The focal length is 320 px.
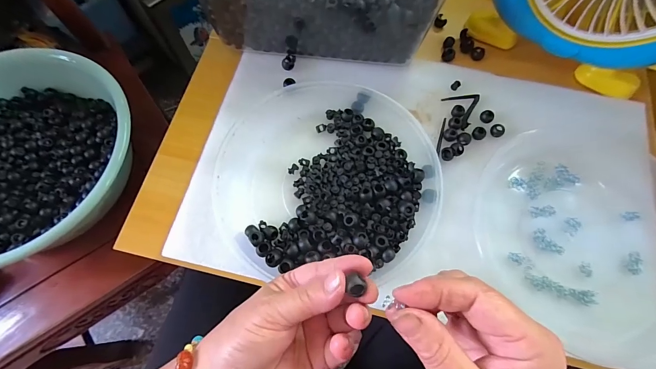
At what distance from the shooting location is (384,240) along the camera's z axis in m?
0.321

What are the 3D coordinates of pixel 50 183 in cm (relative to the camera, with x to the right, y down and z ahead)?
(-37.3, -0.2, 43.2)

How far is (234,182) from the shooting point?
35.6 centimetres

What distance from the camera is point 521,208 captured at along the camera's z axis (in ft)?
1.180

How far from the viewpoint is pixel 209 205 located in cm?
35.0

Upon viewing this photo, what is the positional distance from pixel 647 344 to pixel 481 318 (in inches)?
11.80

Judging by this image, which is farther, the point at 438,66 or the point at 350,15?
the point at 438,66

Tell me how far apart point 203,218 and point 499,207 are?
1.078 feet

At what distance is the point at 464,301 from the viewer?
0.561 feet

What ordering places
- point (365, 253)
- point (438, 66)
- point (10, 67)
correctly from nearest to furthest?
point (365, 253) → point (438, 66) → point (10, 67)

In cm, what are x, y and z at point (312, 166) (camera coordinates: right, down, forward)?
(-1.8, -2.1, 36.5)

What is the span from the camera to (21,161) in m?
0.445

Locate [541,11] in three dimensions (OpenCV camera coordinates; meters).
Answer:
(0.267, -0.217, 0.399)

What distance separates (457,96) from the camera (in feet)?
1.354

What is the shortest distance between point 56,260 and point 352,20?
0.529 metres

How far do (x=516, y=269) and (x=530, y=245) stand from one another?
3.2 cm

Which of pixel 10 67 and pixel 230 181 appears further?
pixel 10 67

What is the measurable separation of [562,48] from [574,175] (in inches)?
6.90

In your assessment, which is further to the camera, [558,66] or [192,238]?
[558,66]

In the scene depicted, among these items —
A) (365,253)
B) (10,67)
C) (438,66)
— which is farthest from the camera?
(10,67)

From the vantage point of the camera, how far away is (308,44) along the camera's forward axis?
41.5 centimetres

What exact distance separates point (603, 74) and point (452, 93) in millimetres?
212

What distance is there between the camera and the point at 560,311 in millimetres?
324
